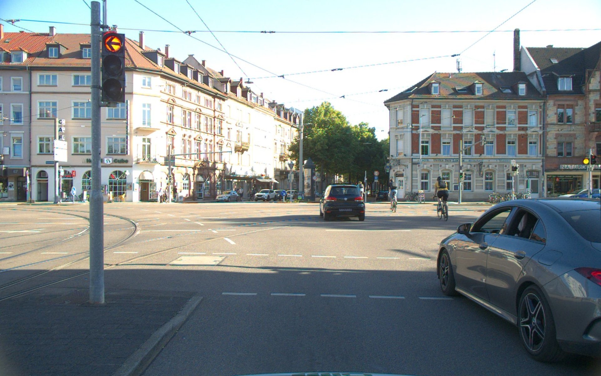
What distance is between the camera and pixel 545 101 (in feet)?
191

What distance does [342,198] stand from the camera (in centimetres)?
2055

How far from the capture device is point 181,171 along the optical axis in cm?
6379

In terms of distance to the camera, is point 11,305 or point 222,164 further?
point 222,164

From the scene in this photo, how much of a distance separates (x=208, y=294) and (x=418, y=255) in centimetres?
560

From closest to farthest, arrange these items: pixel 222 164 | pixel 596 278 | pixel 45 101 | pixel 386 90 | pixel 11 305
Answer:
pixel 596 278 < pixel 11 305 < pixel 386 90 < pixel 45 101 < pixel 222 164

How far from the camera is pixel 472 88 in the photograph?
2305 inches

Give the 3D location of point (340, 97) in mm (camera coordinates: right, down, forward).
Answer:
(1631, -3909, 23818)

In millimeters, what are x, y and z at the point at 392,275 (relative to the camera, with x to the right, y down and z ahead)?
(1496, 1486, 8685)

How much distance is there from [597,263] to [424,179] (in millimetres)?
55412

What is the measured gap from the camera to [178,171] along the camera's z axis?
63.0 metres

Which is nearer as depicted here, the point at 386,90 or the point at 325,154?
the point at 386,90

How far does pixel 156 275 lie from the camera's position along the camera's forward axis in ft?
26.2

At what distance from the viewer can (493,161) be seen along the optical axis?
5800 cm

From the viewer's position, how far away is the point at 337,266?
9357 millimetres

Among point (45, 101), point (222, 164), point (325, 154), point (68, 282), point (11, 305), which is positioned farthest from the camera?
point (222, 164)

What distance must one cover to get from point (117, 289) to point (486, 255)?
16.1 ft

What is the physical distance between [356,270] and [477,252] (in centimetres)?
316

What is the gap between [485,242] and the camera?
607 cm

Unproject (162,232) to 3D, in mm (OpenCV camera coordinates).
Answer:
(-4373, 1384, 15493)

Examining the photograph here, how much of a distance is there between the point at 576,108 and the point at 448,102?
14801mm

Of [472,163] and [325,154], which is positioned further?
[325,154]

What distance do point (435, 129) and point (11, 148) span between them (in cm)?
4801
